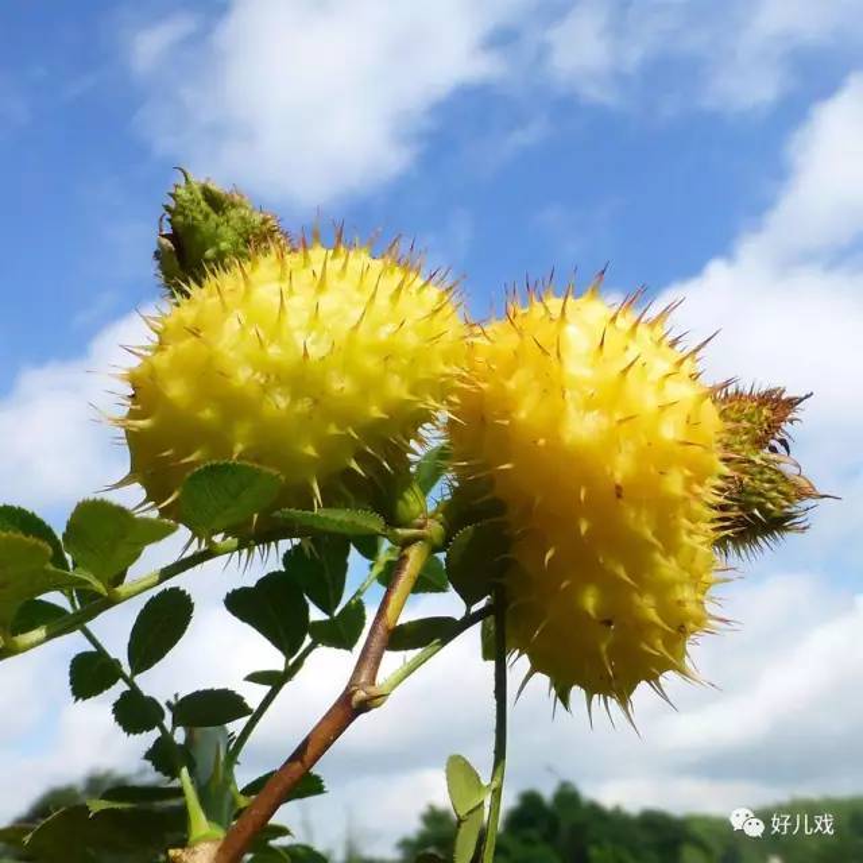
Prompt: How far away from the viewer does the green leaf at x=111, y=537 sit?
Response: 13.8 cm

Prompt: Please report the distance between the lens and the yellow spiky fruit at x=596, y=488.
Response: 14.5 cm

Prompt: How big is the yellow spiky fruit at x=596, y=488 along its longest side?
Response: 3.8 cm

